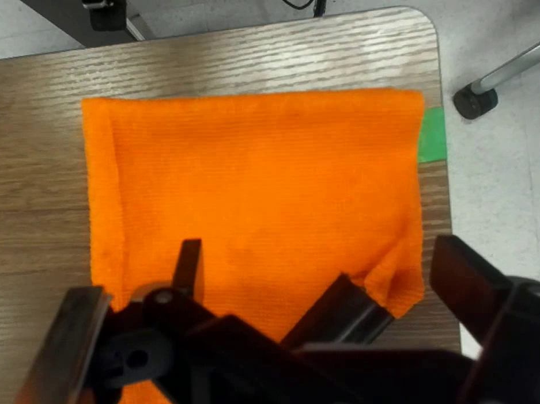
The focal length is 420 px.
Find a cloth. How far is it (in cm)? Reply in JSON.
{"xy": [273, 176], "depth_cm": 20.0}
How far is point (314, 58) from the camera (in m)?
0.20
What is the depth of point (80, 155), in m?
0.21
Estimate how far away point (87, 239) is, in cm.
21.7
